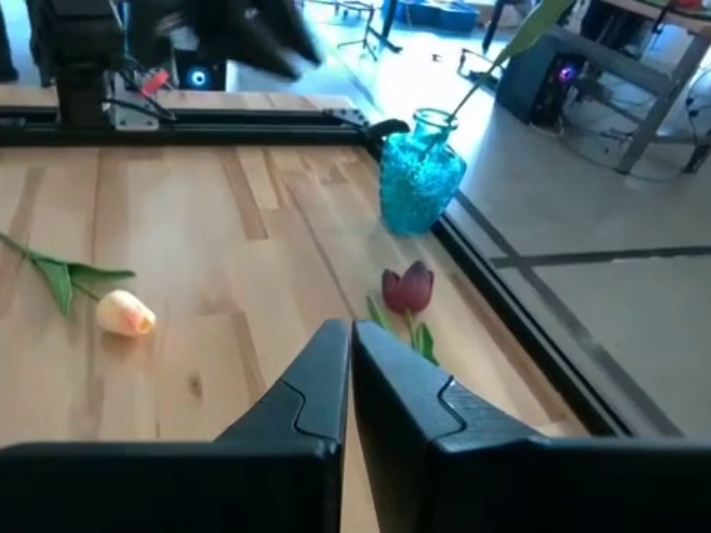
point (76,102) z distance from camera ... 0.521 m.
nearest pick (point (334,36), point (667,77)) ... Point (667,77).
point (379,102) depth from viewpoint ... 3.141 m.
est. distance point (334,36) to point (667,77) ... 2.592 m.
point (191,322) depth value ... 0.374 m.
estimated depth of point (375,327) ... 0.102 m.
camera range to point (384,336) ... 0.096 m.
